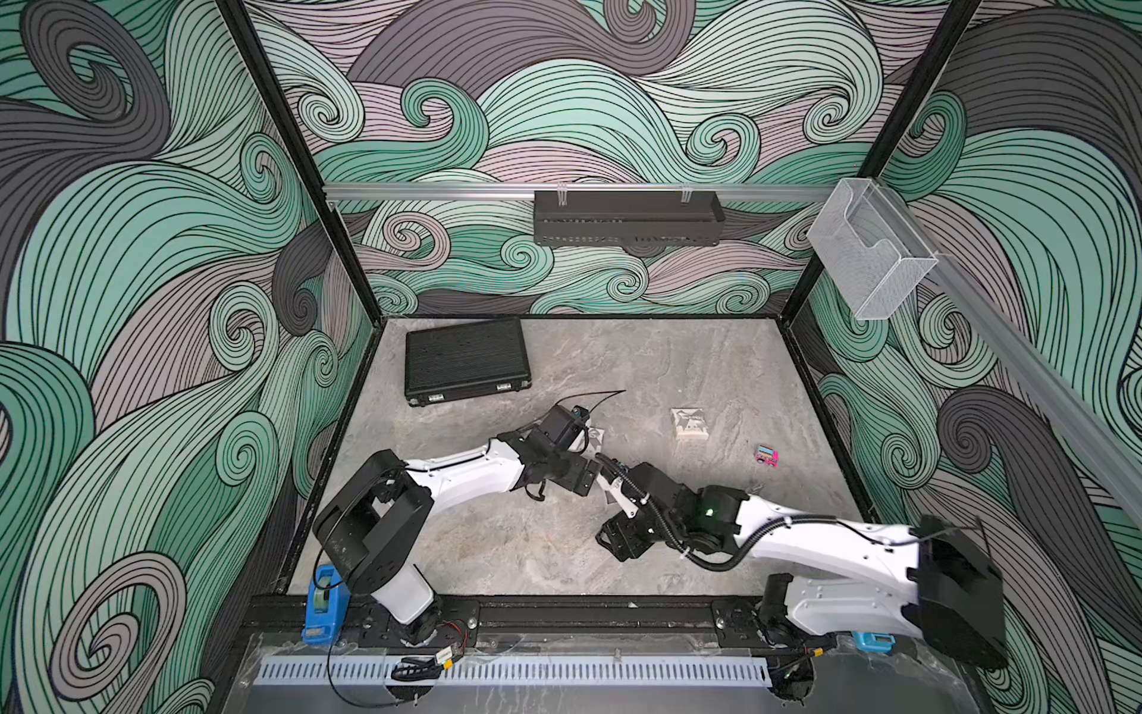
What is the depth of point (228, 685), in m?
0.702
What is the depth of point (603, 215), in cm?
97.0
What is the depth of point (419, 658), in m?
0.733
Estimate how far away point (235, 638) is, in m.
0.736
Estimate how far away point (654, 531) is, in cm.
65.1
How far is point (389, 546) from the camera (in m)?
0.438
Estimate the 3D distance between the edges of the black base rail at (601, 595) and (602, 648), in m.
0.079
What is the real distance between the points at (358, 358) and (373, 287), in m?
0.201
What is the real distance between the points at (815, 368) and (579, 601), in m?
0.855
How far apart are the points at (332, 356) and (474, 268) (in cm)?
41.9
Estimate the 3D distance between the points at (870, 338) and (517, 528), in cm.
86.6
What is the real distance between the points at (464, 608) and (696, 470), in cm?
53.8
